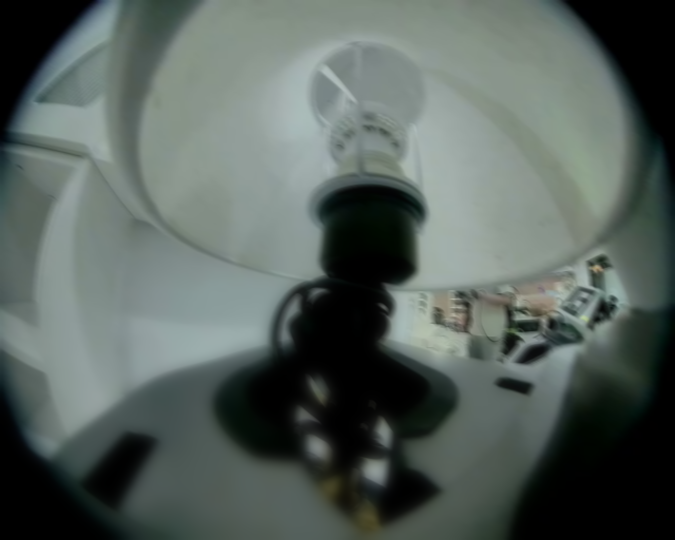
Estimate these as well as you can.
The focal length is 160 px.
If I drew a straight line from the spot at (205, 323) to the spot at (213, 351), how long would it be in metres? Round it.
0.08 meters
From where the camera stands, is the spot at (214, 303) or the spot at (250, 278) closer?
the spot at (214, 303)
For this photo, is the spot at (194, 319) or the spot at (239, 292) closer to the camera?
the spot at (194, 319)
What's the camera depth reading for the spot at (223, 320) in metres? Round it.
0.36 meters
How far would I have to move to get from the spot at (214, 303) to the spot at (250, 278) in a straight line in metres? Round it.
0.12 meters
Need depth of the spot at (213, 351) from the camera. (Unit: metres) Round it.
0.32 meters
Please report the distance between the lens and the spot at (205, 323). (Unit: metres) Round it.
0.32 meters
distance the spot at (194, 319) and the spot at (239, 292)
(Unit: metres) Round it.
0.14 meters
